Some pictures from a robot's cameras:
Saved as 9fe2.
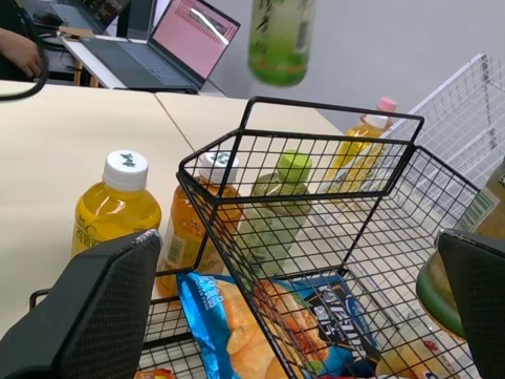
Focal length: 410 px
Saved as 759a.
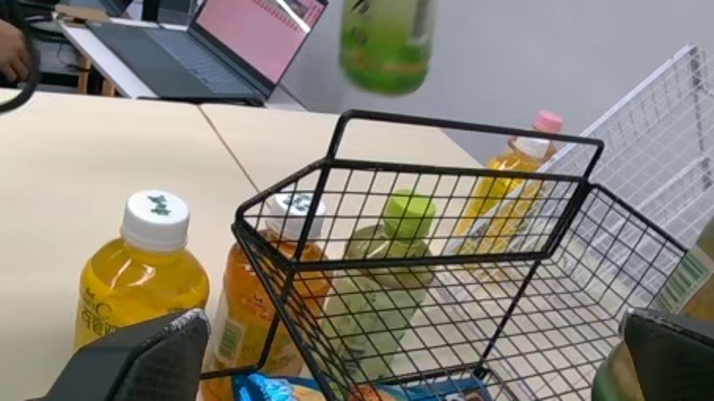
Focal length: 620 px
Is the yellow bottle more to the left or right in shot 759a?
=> left
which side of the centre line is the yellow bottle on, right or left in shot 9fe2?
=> left
